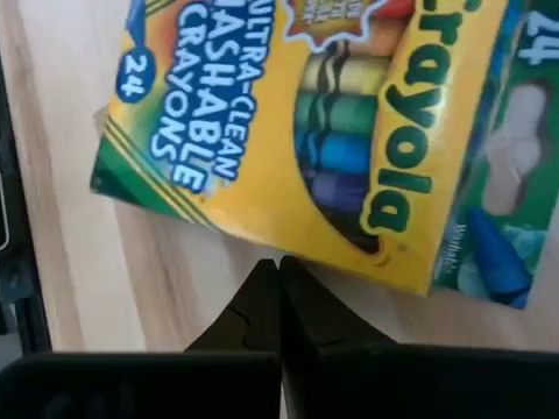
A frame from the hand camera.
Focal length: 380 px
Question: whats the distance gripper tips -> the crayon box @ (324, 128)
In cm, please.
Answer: 5

